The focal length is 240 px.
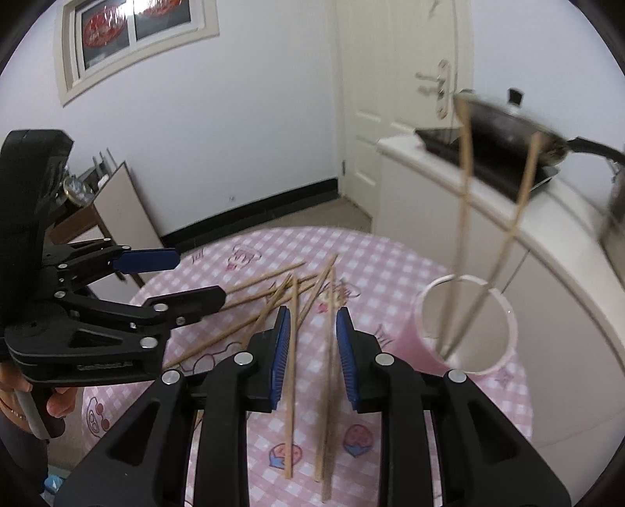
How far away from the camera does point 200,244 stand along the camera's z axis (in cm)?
152.8

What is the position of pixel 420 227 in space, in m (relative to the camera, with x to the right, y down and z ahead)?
(0.234, -0.058, 0.475)

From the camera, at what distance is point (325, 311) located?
0.895 feet

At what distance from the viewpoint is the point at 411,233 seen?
1.682 ft

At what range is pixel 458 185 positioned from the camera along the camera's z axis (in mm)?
346

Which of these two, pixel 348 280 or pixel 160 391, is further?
pixel 348 280

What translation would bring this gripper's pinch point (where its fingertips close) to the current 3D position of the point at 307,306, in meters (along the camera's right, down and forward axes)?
(-0.006, 0.024, 0.148)

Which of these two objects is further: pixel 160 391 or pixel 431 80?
pixel 431 80

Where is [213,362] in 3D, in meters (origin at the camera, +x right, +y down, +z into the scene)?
(-0.107, 0.119, 0.232)

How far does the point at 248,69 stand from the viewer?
106.4 cm

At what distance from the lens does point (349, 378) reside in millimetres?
79

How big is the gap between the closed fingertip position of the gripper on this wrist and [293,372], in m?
0.12

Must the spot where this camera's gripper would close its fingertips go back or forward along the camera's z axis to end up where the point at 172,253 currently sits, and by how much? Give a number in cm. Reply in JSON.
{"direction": "forward", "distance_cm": 4.9}

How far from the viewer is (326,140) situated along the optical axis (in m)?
1.56

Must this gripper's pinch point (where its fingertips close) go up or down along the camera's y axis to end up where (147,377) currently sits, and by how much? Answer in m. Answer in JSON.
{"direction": "down", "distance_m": 0.019}

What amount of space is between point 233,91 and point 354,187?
1.03 meters

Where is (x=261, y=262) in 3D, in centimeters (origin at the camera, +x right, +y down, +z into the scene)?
(-7.0, 1.1, 34.1)

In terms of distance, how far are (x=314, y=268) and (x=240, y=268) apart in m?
0.10

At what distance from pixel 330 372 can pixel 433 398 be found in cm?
17.2

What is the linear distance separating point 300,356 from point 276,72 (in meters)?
1.51

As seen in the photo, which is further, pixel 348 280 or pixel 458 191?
pixel 458 191

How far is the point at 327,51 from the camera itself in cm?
112.8

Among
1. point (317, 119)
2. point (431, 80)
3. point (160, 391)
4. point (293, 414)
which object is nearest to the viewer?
point (160, 391)

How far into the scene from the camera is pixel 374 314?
0.861ft

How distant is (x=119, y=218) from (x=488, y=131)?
53.34 inches

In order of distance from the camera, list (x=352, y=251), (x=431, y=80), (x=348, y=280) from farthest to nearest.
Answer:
1. (x=431, y=80)
2. (x=352, y=251)
3. (x=348, y=280)

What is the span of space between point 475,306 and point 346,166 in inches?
63.19
